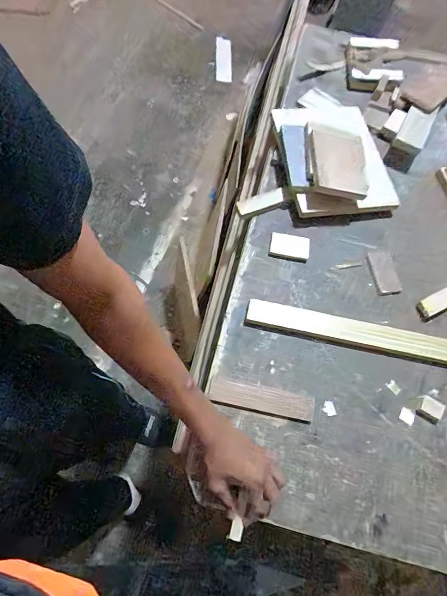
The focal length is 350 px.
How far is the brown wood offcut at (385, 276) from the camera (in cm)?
69.8
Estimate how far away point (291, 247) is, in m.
0.691
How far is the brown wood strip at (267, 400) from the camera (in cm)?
58.9
